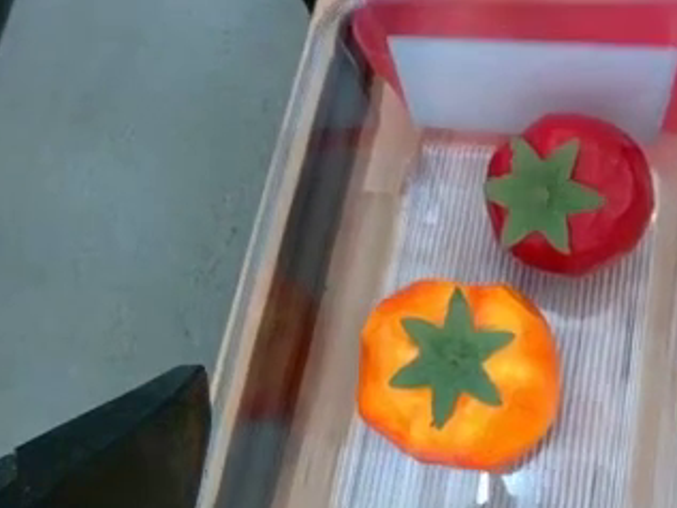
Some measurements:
- The spot at pixel (203,359) is how far from the camera?
- ~1.30 metres
- If I'm looking through this camera, how far away is the spot at pixel (107,50)?
- ~1.64 metres
- Is the spot at pixel (586,477) farther from the camera than the spot at pixel (144,270)? Reply YES or NO.
- NO
